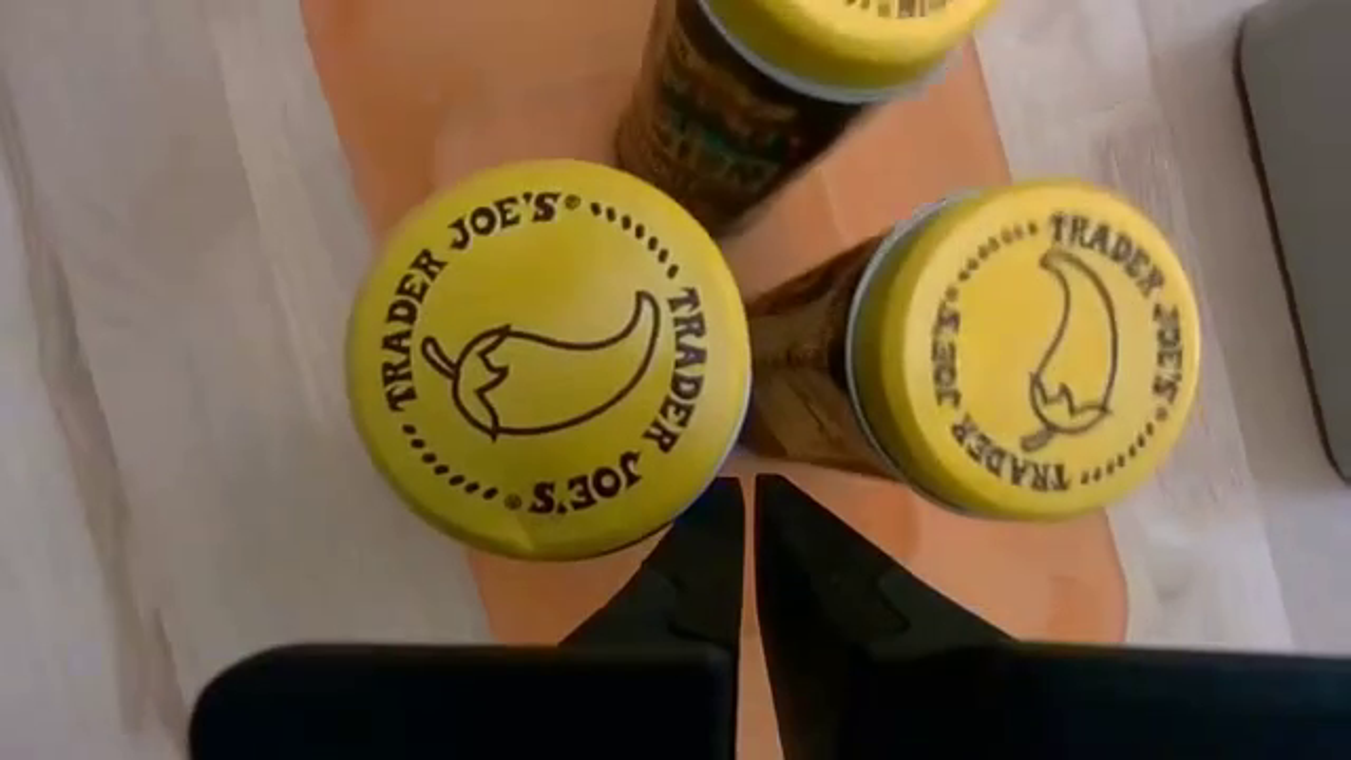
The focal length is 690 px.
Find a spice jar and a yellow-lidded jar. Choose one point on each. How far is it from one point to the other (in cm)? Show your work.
Spice jar: pixel (978, 351), depth ~ 9.1 cm
Yellow-lidded jar: pixel (552, 355), depth ~ 7.5 cm
Gap in the image plane ~ 5.4 cm
Depth gap = 9.1 - 7.5 = 1.6 cm
Distance = sqrt(gap in the image plane**2 + depth gap**2) = sqrt(5.4**2 + 1.6**2) = 5.6 cm
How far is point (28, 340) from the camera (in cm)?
16.6
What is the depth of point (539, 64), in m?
0.191
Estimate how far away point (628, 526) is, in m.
0.075
